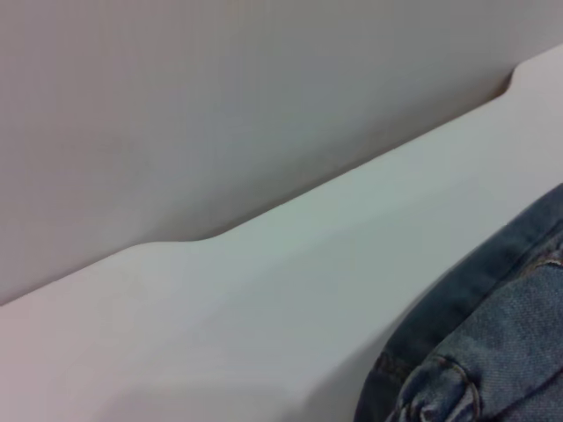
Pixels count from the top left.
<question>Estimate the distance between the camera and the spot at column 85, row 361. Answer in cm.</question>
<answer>Roughly 31.3 cm</answer>
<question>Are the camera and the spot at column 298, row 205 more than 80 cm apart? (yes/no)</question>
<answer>No</answer>
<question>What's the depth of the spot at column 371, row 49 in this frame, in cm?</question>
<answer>Roughly 37.4 cm</answer>
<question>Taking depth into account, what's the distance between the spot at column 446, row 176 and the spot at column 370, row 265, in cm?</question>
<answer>Roughly 10.8 cm</answer>
